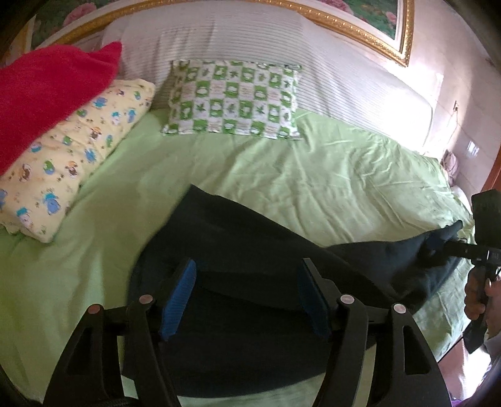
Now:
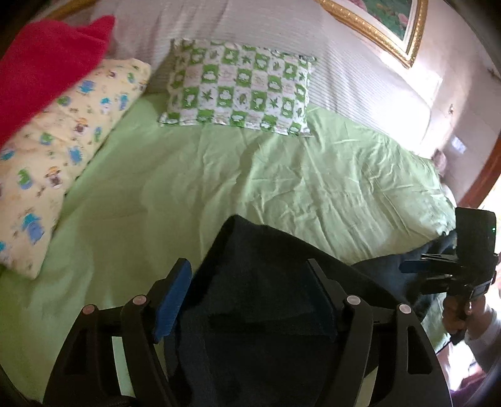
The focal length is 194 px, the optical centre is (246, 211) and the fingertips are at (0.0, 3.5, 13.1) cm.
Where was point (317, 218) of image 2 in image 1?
[293, 207]
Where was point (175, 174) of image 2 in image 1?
[168, 171]
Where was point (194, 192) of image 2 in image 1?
[181, 184]
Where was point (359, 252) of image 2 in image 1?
[338, 238]
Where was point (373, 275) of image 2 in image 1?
[354, 261]
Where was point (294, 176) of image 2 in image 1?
[275, 171]
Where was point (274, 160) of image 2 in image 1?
[258, 159]
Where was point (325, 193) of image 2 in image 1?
[305, 185]
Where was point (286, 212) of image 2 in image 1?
[261, 200]
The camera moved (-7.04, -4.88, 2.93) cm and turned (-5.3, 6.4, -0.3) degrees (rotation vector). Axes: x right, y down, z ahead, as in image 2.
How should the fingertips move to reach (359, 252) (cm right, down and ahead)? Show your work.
Same point in image 1: (338, 238)
Lens distortion: too large to triangulate
Depth ≈ 27.7 cm
Right of the camera ≈ 18.7 cm
Down from the camera ≈ 6.7 cm
From the fingertips = (right, down, depth) - fingertips = (18.7, 6.7, 27.7) - (0.0, 3.5, 13.1) = (18.7, 3.2, 14.6) cm
Would the fingertips close on that exact spot? no
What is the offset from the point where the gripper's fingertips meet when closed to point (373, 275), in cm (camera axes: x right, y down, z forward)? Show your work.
Same point in image 1: (354, 261)
Lens distortion: too large to triangulate
Depth ≈ 22.0 cm
Right of the camera ≈ 17.9 cm
Down from the camera ≈ 8.9 cm
From the fingertips = (right, down, depth) - fingertips = (17.9, 8.9, 22.0) - (0.0, 3.5, 13.1) = (17.9, 5.4, 8.9) cm
Would the fingertips close on that exact spot? no
